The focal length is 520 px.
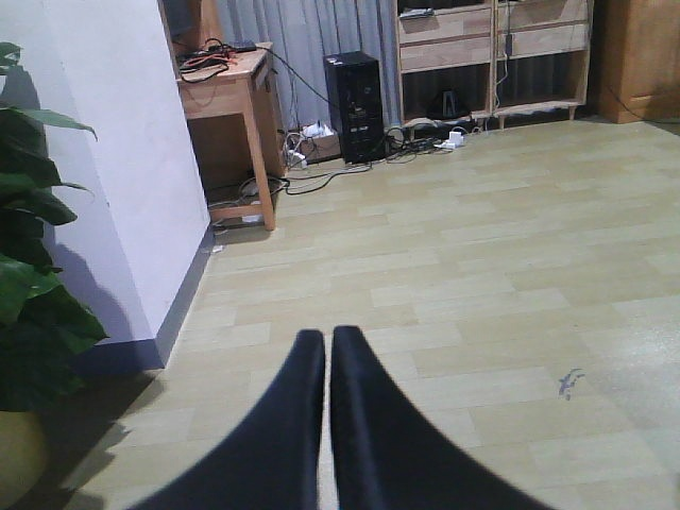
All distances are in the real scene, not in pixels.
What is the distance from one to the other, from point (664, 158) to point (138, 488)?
2.730 metres

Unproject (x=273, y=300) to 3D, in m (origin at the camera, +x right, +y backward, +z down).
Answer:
(-0.192, -1.893, 0.241)

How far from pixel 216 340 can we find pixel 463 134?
7.739 ft

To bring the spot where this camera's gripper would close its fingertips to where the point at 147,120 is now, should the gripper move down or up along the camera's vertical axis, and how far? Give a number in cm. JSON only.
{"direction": "up", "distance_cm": 40.1}

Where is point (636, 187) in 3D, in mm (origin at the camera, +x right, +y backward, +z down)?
(1392, -2380, -206)

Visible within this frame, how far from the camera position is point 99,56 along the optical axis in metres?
1.435

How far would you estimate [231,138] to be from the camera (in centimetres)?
303.2

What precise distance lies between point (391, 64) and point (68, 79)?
8.821ft

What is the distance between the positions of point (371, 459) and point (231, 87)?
2244 mm

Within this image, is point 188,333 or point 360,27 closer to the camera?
point 188,333

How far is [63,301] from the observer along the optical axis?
108.3cm

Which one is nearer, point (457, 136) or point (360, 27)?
point (457, 136)

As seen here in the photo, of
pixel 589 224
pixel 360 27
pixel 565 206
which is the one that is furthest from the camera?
pixel 360 27

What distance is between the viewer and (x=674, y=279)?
1699 mm

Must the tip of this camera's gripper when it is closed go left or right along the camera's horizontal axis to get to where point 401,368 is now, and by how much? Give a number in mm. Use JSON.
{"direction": "right", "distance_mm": 208}

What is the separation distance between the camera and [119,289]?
1.493 meters

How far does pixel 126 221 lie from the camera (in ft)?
4.874

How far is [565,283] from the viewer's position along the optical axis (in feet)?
5.788

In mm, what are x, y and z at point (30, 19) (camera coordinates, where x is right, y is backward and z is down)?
(-669, -1197, -483)

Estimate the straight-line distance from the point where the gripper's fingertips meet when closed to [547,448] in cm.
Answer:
125.3

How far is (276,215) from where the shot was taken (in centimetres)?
261.2

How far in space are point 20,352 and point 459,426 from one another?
38.48 inches

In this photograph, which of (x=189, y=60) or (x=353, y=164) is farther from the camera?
(x=353, y=164)

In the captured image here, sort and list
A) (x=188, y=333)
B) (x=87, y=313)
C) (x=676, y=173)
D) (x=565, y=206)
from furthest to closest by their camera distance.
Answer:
(x=676, y=173) → (x=565, y=206) → (x=188, y=333) → (x=87, y=313)

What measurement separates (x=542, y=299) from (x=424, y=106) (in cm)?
226.5

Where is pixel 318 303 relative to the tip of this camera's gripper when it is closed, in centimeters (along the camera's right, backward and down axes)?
(-3.0, -171.3, 21.5)

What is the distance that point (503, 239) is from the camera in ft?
6.849
